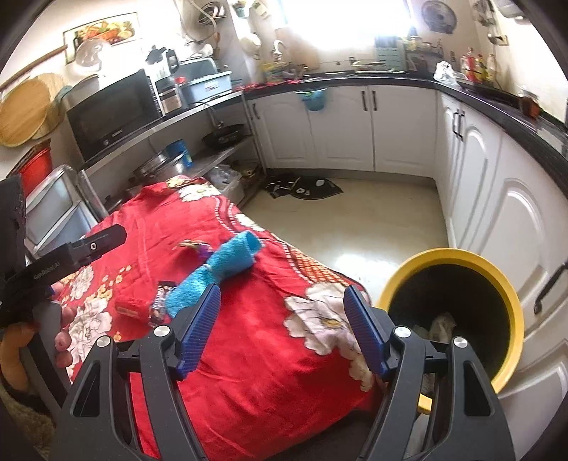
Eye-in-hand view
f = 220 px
**Question:** Which is closer to the camera if you compare the cloth at (249, 337) and the towel at (220, 275)?
**Answer:** cloth

**Question:** which is deeper the spot at pixel (248, 228) or the spot at pixel (235, 256)
**Answer:** spot at pixel (248, 228)

**Question:** How far does the spot at pixel (251, 400) lie from the point of view of this shot (inches)? A rough figure will do. Leave out the unit.
**Answer:** 7

